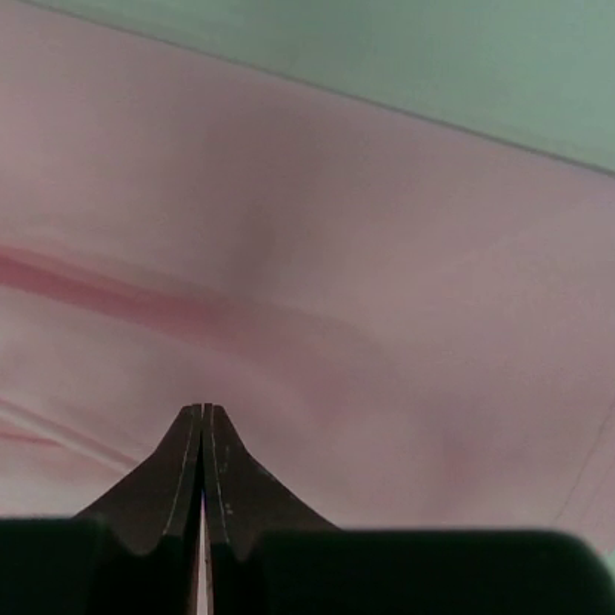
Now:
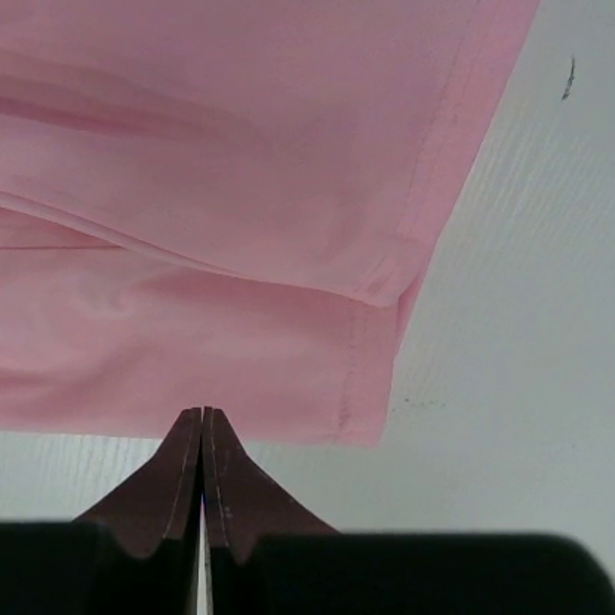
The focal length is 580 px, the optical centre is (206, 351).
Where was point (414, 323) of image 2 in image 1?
out of view
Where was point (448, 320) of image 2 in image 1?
out of view
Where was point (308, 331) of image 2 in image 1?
out of view
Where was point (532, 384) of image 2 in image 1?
out of view
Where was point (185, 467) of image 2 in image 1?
on the gripper
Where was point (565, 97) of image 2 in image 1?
out of view
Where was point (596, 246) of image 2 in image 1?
out of view
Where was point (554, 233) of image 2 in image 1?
out of view
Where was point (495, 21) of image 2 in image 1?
out of view
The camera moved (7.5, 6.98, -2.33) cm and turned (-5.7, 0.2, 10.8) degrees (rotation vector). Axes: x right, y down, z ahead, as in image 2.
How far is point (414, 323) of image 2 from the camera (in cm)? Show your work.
Same point in image 1: out of view, so can't triangulate
Estimated depth ≈ 25.7 cm
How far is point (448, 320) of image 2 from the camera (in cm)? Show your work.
Same point in image 1: out of view, so can't triangulate
Estimated depth ≈ 25.7 cm
